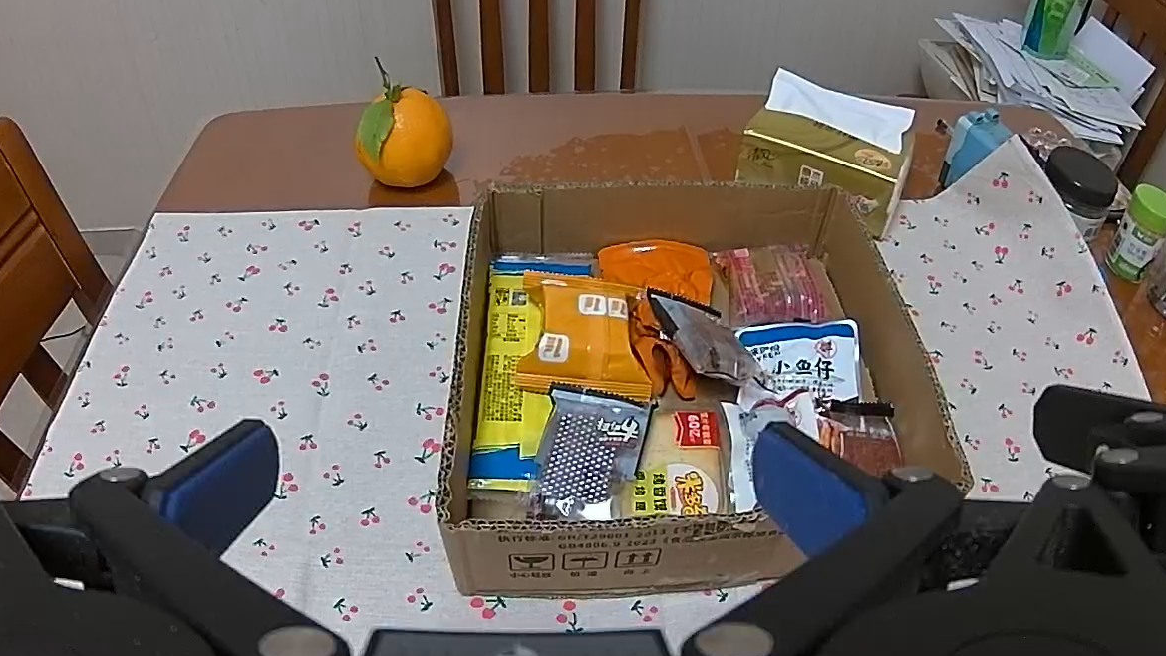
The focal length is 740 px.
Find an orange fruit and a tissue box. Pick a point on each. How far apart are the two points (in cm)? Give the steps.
Orange fruit: at (405, 129), depth ≈ 57.2 cm
Tissue box: at (781, 147), depth ≈ 55.0 cm
Offset in the image plane ≈ 29.4 cm
Depth offset = 57.2 - 55.0 = 2.2 cm
Total distance = √(offset in the image plane² + depth offset²) = √(29.4² + 2.2²) = 29.5 cm
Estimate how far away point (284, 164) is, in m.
0.647
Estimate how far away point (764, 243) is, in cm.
51.0
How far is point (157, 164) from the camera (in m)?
1.541
